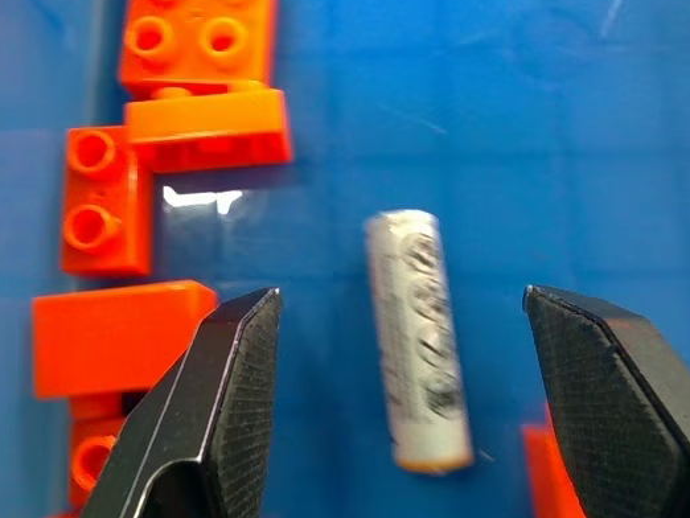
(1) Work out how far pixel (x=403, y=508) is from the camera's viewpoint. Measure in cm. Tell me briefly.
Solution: Around 11.2 cm.
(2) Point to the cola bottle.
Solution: I can't tell, because I don't see any cola bottle.
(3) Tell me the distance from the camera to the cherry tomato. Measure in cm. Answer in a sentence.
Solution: This photo doesn't show any cherry tomato.
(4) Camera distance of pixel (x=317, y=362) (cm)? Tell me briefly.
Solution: 12.1 cm, roughly.
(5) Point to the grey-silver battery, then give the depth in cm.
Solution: (x=419, y=340), 10.6 cm
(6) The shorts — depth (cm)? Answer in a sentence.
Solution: This photo doesn't show any shorts.
